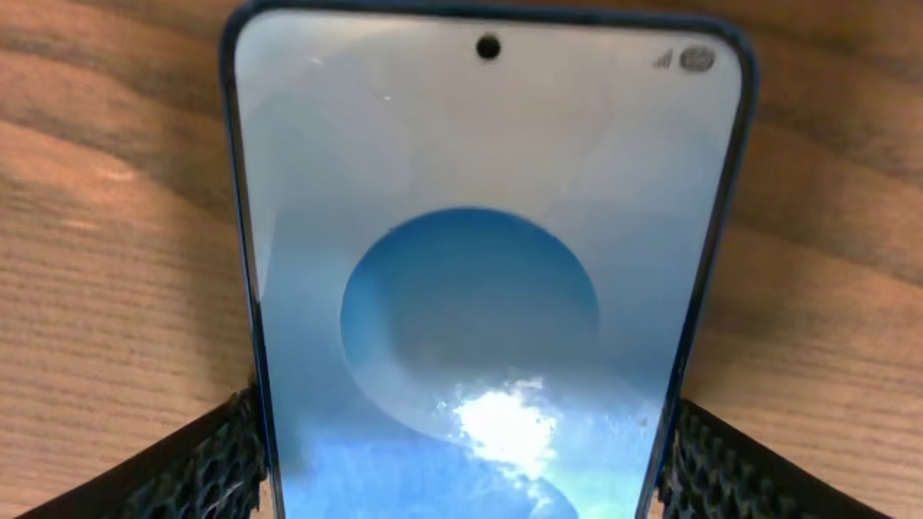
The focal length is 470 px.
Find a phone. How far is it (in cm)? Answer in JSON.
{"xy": [485, 150], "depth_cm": 7.0}
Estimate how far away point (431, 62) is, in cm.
6.6
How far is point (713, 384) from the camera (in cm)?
9.2
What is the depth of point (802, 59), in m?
0.07
